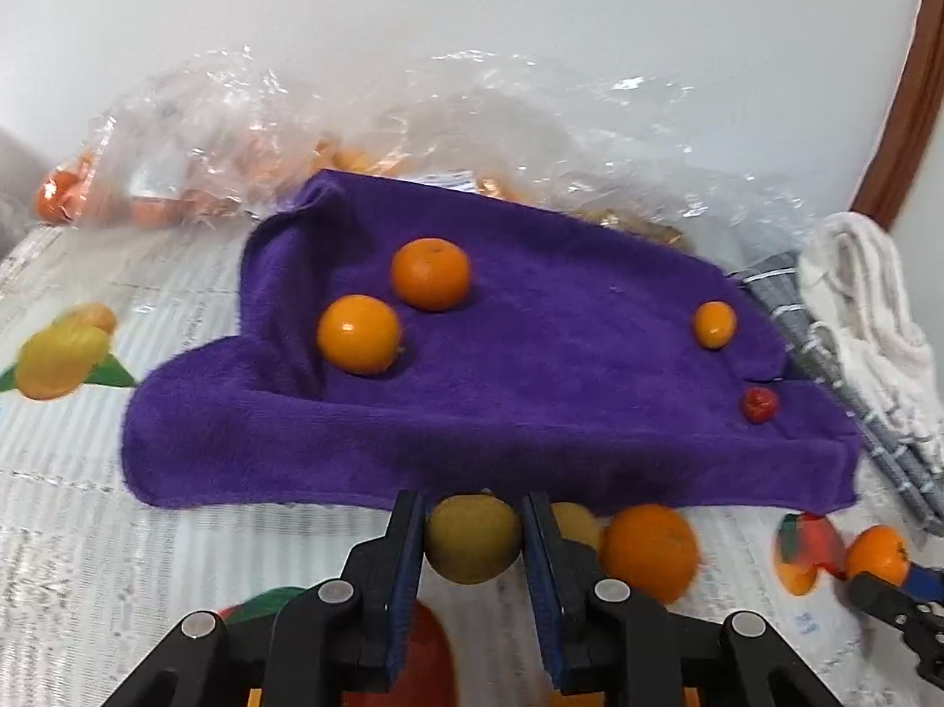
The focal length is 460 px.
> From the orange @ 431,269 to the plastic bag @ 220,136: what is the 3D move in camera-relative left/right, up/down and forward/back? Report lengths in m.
0.14 meters to the left / 0.10 meters up / 0.01 meters forward
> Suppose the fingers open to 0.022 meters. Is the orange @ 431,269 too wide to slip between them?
Yes
